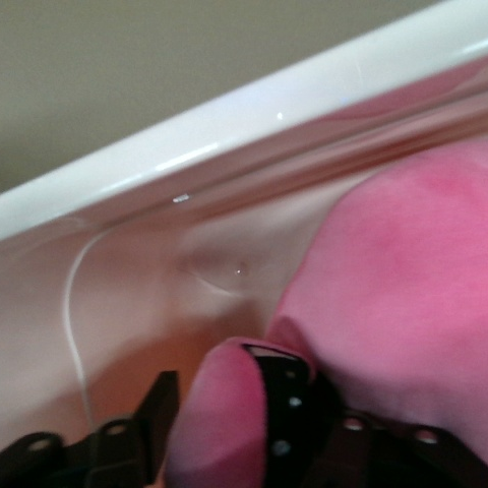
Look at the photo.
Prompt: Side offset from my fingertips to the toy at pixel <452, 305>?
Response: right 6.6 centimeters

